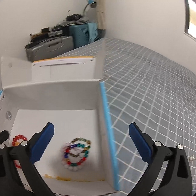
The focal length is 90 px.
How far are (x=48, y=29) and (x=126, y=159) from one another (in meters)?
1.054

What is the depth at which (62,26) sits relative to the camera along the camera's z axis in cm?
67.2

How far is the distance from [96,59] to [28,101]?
329 mm

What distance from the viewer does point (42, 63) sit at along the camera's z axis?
39.0cm

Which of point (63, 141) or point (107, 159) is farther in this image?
point (63, 141)

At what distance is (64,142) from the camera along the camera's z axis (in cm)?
22.3

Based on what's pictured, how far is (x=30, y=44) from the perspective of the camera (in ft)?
1.804

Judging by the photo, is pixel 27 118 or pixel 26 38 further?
pixel 26 38

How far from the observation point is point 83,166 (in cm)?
18.5

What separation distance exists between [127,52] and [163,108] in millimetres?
632

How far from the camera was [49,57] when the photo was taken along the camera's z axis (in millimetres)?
665

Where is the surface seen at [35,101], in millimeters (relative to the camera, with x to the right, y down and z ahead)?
(-197, 10, 249)

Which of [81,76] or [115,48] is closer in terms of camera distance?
[81,76]

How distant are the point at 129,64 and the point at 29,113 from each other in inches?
26.15

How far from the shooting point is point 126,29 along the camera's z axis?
851 millimetres

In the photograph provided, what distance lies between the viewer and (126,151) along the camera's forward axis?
0.215 metres

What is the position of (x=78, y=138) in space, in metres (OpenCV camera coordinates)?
(-0.053, 0.111, 0.233)

